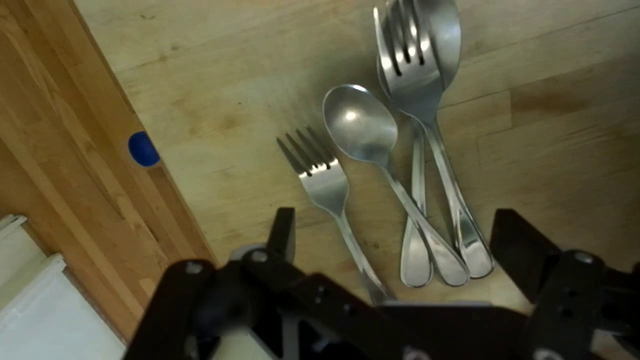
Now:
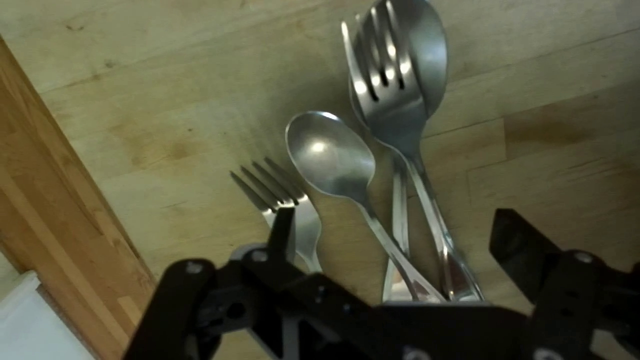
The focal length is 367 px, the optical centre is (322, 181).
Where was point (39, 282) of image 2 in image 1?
[65, 264]
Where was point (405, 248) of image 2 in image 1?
[422, 208]
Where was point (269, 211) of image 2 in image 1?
[304, 174]
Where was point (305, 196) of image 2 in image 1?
[336, 160]
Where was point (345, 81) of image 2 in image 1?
[374, 58]
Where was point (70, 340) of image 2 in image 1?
[95, 319]
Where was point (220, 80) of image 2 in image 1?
[267, 60]
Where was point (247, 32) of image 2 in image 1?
[291, 18]
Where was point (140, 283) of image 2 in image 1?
[160, 265]
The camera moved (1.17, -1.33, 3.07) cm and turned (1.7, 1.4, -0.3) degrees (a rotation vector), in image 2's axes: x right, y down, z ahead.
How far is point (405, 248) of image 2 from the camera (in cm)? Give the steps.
Match in image 1: (422, 208)
Lens distortion: small
Corrected for the turn = (422, 208) rotated by (-1.7, -1.4, 0.3) degrees = (413, 219)
Shift in y = 219 - 248 = -29 px
Pixels from centre = 219 - 181 = 38 px
Depth = (focal length × move down - pixels from centre × move ahead) / shift = (367 × (-1.33) - 38 × 3.07) / (-29) = (-488.11 - 116.66) / (-29) = -604.77 / (-29) = 20.9 cm
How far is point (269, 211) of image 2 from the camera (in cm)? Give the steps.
Match in image 1: (304, 174)
Lens distortion: small
Corrected for the turn = (304, 174) rotated by (-1.7, -1.4, 0.3) degrees = (295, 185)
Shift in x = 295 - 269 = 26 px
Pixels from centre = 295 - 322 = -27 px
Depth = (focal length × move right - pixels from centre × move ahead) / shift = (367 × 1.17 - (-27) × 3.07) / 26 = (429.39 - (-82.89)) / 26 = 512.28 / 26 = 19.7 cm
